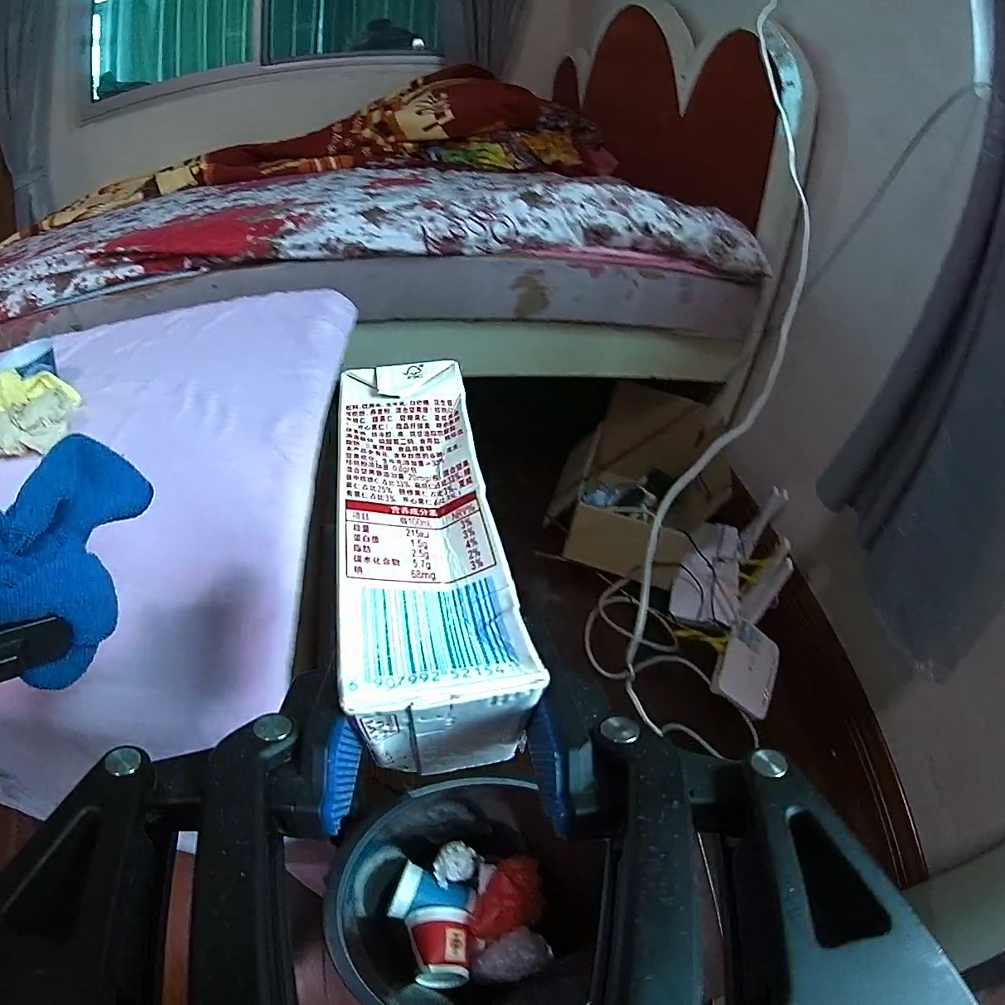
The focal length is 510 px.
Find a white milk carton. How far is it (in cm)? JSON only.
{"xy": [429, 548], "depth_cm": 10.4}
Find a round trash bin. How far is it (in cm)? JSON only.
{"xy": [353, 907], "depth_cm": 31.0}
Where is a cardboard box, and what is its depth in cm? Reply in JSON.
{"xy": [620, 524], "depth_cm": 77.1}
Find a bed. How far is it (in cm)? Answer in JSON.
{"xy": [353, 234], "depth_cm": 60.5}
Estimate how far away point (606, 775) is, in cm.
7.1
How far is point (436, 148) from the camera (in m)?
1.162
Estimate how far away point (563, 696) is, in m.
0.086
